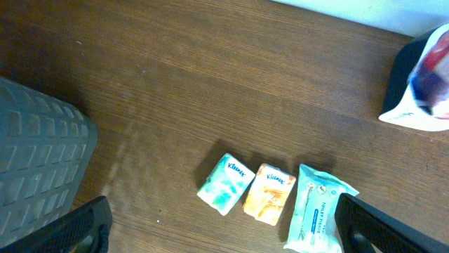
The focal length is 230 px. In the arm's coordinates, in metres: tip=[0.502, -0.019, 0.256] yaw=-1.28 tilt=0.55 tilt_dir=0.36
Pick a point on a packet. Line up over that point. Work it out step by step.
Packet: pixel (229, 178)
Going straight down, the gripper lands at: (232, 166)
Error right in the image: about -0.003 m
Error up in the image: about -0.018 m
Image right, in the arm's axes = (cos(yaw), sin(yaw)) = (cos(-1.28), sin(-1.28)) = (0.287, -0.958)
Image up, in the arm's axes = (-sin(yaw), cos(yaw)) = (0.958, 0.287)
Move = error right * image right + error up * image up = -0.003 * (0.287, -0.958) + (-0.018) * (0.958, 0.287) = (-0.018, -0.002) m
New position = tip + move = (0.502, -0.019) + (-0.018, -0.002) = (0.484, -0.021) m
Length of the move = sqrt((-0.018)^2 + (-0.002)^2) = 0.018 m
Lined up before the move (within 0.02 m)? 0.018 < 0.02, so yes
